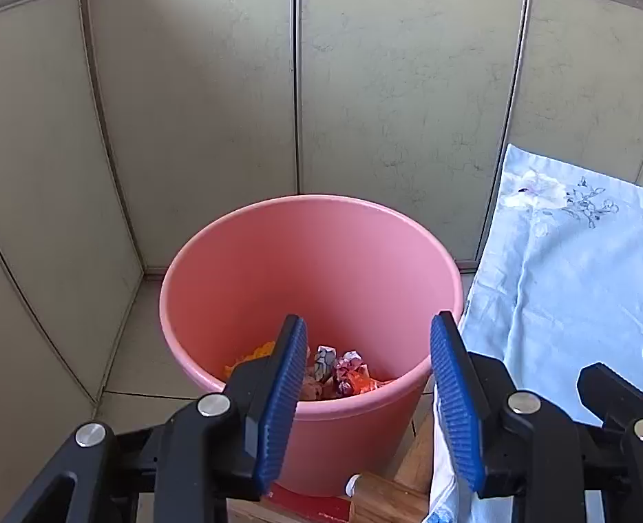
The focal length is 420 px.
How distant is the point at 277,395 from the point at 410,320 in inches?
11.84

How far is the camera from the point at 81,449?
68 mm

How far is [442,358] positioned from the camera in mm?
104

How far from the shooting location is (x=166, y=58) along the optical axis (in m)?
0.642

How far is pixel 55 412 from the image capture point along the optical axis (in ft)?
1.773

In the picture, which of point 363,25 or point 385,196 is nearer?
point 363,25

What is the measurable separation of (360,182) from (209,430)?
30.01 inches

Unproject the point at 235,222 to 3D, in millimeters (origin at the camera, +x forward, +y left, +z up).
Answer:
(366, 75, 33)

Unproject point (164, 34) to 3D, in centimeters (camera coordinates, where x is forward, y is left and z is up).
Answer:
(61.4, 27.9, 37.2)

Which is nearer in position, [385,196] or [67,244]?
[67,244]

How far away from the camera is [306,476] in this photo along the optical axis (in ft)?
1.111

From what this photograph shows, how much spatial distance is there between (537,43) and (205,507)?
80.6 centimetres

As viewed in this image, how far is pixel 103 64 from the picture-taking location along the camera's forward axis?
0.641m

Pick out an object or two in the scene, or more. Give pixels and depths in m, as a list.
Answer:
- pink bucket (304, 247): 0.409 m

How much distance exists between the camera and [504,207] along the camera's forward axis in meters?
0.387

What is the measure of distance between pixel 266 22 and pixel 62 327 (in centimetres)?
59.6

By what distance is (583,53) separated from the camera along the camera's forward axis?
0.617 m

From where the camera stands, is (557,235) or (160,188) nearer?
(557,235)
